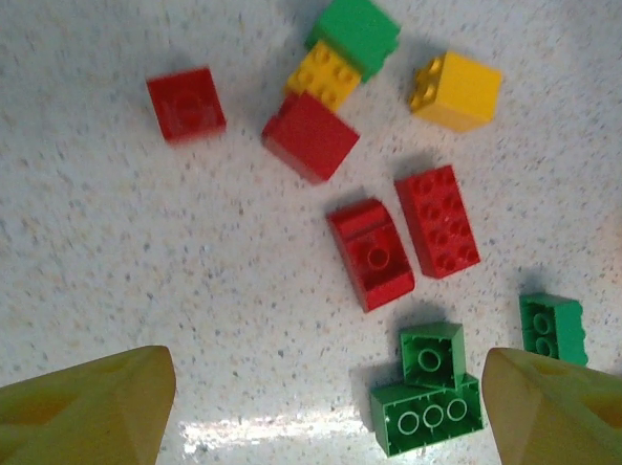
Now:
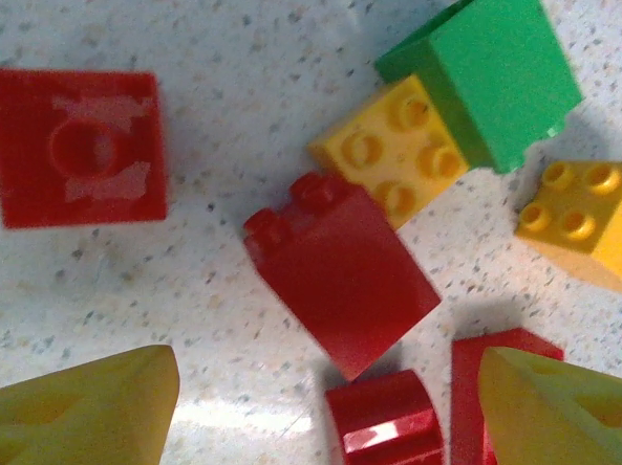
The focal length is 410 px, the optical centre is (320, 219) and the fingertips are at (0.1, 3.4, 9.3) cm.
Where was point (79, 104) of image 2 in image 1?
[181, 88]
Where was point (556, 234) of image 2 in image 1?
[421, 100]
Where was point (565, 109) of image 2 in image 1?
[394, 35]
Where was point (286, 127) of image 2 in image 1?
[269, 85]
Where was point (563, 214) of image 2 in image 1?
[422, 90]
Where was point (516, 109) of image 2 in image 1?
[369, 41]
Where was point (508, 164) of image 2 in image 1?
[373, 67]
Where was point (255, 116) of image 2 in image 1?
[253, 84]
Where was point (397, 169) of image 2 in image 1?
[322, 81]
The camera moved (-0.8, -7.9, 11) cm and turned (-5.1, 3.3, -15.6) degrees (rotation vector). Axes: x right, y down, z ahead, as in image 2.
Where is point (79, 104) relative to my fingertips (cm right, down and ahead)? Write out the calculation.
Same point in image 1: (181, 88)
Lens distortion: small
Without the rotation = (181, 88) rotated by (5.1, -3.3, 15.6) degrees = (197, 6)
Disparity in x = 197 - 79 = 118 px
Pixels from centre = 197 - 320 = -123 px
Depth = (focal length × move right - pixels from centre × move ahead) / disparity = (410 × (-0.8) - (-123) × 11) / 118 = (-328 - (-1353)) / 118 = 1025 / 118 = 8.7 cm
Right of the camera = (x - centre x) × depth / focal length = (79 - 320) × 8.7 / 410 = -5.1 cm
Down from the camera = (y - centre y) × depth / focal length = (104 - 219) × 8.7 / 410 = -2.4 cm
Offset = (right, down, depth) - fingertips = (-5.1, -2.4, 8.7) - (0.1, 3.4, 9.3) = (-5.2, -5.8, -0.6) cm
Is that point where the fingertips would close? no
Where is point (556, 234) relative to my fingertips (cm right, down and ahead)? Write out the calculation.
Same point in image 1: (421, 100)
Lens distortion: small
Without the rotation = (421, 100) rotated by (5.1, -3.3, 15.6) degrees = (432, 91)
Disparity in y = 91 - 234 = -143 px
Pixels from centre = 91 - 219 = -128 px
Depth = (focal length × move down - pixels from centre × move ahead) / disparity = (410 × (-7.9) - (-128) × 11) / (-143) = (-3239 - (-1408)) / (-143) = -1831 / (-143) = 12.8 cm
Right of the camera = (x - centre x) × depth / focal length = (556 - 320) × 12.8 / 410 = 7.4 cm
Down from the camera = (y - centre y) × depth / focal length = (234 - 219) × 12.8 / 410 = 0.5 cm
Offset = (right, down, depth) - fingertips = (7.4, 0.5, 12.8) - (0.1, 3.4, 9.3) = (7.3, -2.9, 3.5) cm
Is that point where the fingertips would close? no
